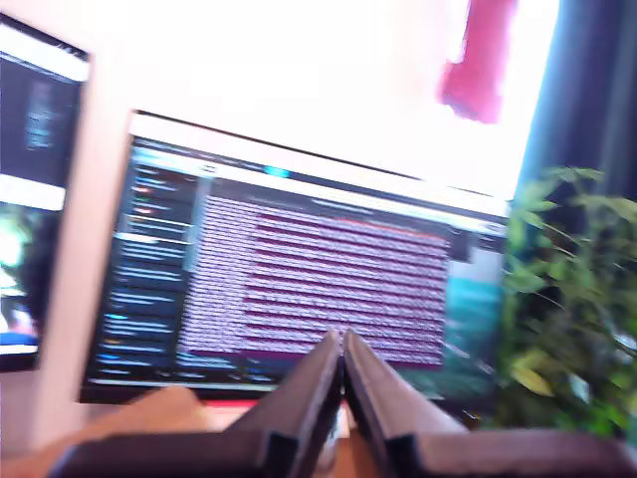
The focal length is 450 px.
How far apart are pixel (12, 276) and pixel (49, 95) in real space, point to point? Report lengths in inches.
8.2in
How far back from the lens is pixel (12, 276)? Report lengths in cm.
50.0cm
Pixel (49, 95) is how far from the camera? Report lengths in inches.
20.2in
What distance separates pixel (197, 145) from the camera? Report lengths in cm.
54.8cm
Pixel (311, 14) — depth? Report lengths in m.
0.657m
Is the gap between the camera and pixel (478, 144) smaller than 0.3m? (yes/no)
no
